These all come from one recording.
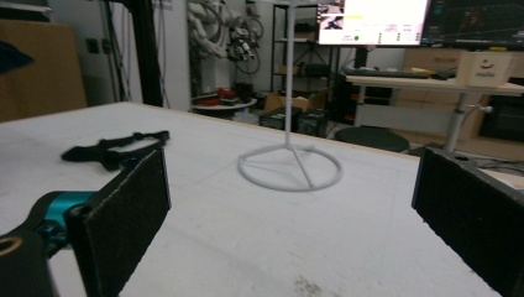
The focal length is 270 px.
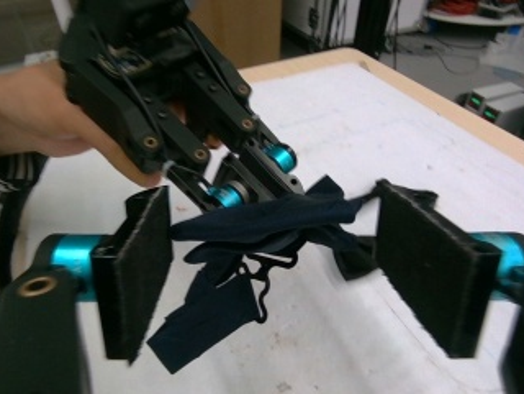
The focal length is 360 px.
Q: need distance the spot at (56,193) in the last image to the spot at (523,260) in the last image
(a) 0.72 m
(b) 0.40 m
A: b
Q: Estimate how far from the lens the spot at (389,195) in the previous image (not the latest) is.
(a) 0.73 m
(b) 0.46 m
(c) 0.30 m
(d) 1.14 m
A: c
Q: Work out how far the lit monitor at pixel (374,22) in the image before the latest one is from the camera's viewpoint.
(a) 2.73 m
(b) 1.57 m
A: b
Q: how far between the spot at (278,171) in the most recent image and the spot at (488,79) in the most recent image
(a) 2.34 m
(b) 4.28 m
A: a
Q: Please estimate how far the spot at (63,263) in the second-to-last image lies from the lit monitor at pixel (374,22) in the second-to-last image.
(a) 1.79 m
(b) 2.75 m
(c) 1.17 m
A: a
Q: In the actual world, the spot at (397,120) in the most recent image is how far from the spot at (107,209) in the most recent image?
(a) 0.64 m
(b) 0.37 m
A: b
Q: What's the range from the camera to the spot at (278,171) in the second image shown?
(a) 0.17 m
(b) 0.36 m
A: a
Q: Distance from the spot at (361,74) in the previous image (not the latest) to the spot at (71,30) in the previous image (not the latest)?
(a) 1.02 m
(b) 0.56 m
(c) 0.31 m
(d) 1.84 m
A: d
